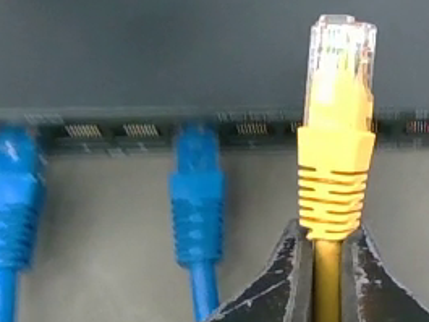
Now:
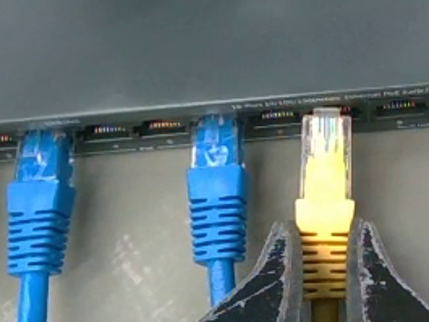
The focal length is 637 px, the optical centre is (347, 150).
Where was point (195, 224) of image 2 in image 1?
[176, 225]
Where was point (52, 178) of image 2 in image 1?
[26, 173]
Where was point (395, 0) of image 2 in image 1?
hidden
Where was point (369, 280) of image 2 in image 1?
on the gripper
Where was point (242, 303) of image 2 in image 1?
on the gripper
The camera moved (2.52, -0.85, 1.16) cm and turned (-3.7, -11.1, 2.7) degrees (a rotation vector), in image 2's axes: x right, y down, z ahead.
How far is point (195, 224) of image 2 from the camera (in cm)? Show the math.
In image 1: (176, 225)
Lens distortion: small
Without the rotation = (176, 225) rotated by (3.7, 11.1, -2.7) degrees = (306, 187)
Shift in x = 306 - 195 = 111 px
Pixels from centre = 306 - 347 = -41 px
Depth = (focal length · move right - pixels from centre · move ahead) / shift = (637 · 2.52 - (-41) · 1.16) / 111 = (1605.24 - (-47.56)) / 111 = 1652.8 / 111 = 14.9 cm
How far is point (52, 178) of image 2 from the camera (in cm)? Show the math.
In image 1: (26, 173)
Lens distortion: small
Without the rotation = (26, 173) rotated by (3.7, 11.1, -2.7) degrees = (169, 143)
Shift in x = 169 - 52 = 117 px
Pixels from centre = 169 - 347 = -178 px
Depth = (focal length · move right - pixels from centre · move ahead) / shift = (637 · 2.52 - (-178) · 1.16) / 117 = (1605.24 - (-206.48)) / 117 = 1811.72 / 117 = 15.5 cm
